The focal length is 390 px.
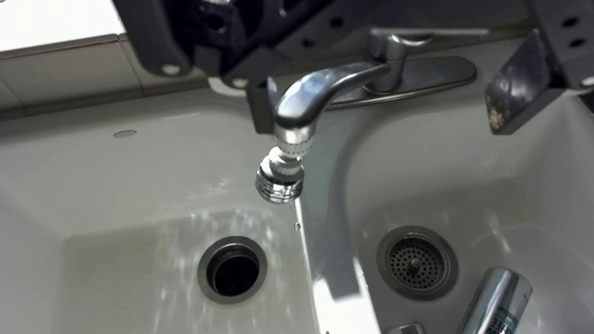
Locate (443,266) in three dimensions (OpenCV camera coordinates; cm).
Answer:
(14.2, 9.6, 37.7)

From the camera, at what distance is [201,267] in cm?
39.4

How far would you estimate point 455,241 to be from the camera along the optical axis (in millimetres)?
389

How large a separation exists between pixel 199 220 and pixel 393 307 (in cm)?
21.4

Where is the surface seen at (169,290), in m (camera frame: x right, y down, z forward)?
(-0.123, 0.119, 0.383)

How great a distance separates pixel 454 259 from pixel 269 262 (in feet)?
0.595

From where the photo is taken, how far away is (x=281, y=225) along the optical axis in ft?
1.373

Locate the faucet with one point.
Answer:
(330, 83)

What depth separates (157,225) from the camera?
1.375 feet

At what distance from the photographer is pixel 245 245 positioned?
40.6 cm

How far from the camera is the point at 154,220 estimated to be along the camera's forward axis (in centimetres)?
41.8

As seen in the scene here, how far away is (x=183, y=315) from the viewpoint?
0.370 metres

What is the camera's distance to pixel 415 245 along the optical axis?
39.0 centimetres

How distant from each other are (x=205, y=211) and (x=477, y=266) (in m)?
0.279
